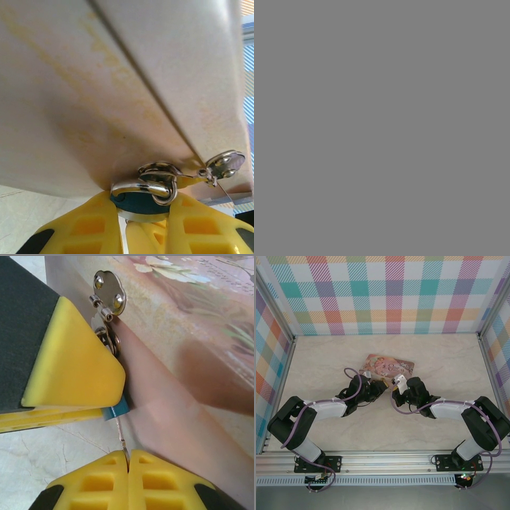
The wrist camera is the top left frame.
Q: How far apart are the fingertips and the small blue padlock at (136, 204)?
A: Looks like 18 millimeters.
